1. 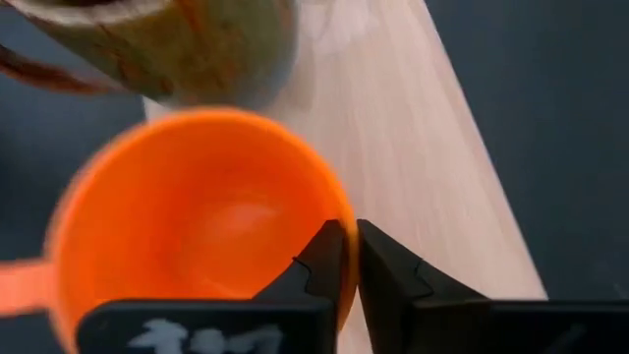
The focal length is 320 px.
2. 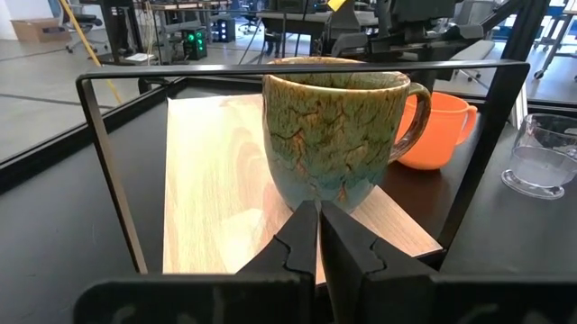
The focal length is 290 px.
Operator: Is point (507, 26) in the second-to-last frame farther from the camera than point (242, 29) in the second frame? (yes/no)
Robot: No.
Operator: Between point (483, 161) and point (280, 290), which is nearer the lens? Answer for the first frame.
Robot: Point (280, 290).
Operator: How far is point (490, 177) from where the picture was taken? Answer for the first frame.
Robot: 6.6 in.
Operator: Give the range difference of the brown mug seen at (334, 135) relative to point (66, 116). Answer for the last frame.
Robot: -110.4 in.
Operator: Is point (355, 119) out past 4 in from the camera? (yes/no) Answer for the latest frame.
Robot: Yes.
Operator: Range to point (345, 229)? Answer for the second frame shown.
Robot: 3.1 in.
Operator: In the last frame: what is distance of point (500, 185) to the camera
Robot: 15.6 in.
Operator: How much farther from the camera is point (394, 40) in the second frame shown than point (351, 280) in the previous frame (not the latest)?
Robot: 10.8 in.
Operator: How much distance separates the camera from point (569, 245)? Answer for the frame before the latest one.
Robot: 6.8 in.
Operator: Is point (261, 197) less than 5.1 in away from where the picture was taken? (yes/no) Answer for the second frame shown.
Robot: No.
